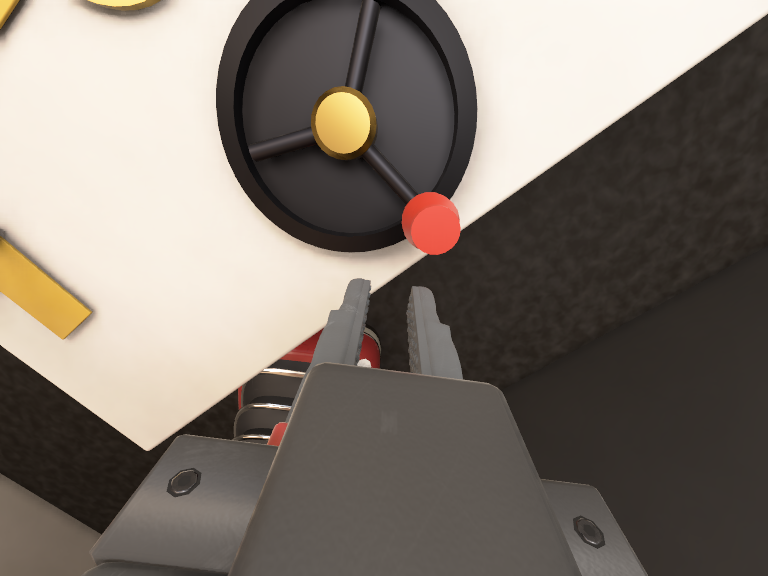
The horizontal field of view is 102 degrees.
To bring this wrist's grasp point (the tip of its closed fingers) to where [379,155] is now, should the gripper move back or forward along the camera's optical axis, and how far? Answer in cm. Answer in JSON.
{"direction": "forward", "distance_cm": 5.3}

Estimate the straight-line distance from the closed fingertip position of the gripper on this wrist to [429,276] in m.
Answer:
0.92

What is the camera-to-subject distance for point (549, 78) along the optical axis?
22.9 centimetres

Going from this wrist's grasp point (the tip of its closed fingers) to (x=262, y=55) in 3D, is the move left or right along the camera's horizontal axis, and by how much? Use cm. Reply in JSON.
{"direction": "left", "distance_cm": 8.7}

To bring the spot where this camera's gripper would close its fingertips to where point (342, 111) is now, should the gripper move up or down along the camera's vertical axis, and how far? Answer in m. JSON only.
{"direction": "up", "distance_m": 0.119}

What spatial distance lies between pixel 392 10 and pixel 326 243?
16.2 centimetres

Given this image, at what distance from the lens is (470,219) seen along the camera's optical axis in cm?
26.7

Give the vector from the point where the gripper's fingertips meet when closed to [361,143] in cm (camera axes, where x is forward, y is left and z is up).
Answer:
(4.1, 1.8, 10.2)

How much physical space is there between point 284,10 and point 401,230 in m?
0.16

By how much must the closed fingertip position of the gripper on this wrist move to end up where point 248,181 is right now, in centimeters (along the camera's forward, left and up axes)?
(6.7, 10.5, 8.5)

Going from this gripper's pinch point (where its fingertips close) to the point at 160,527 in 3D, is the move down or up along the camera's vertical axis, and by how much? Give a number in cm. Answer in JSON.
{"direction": "down", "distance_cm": 3.0}

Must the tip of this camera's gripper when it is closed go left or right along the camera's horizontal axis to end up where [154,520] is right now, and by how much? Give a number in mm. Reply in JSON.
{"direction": "left", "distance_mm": 36}

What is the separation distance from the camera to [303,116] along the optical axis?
0.23 meters

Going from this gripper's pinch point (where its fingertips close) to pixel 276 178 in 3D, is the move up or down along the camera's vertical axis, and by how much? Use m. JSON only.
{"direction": "up", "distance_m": 0.091}

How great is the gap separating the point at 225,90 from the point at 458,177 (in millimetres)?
173

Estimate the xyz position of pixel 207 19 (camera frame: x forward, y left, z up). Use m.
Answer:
(0.220, 0.124, 0.189)

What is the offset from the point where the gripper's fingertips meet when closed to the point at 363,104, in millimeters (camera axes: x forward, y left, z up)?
(33, 16, 123)

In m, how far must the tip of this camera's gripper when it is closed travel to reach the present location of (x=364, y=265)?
0.12

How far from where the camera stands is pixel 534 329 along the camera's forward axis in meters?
1.14

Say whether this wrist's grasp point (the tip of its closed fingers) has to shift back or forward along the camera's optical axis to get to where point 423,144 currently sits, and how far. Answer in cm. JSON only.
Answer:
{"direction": "forward", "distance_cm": 6.6}
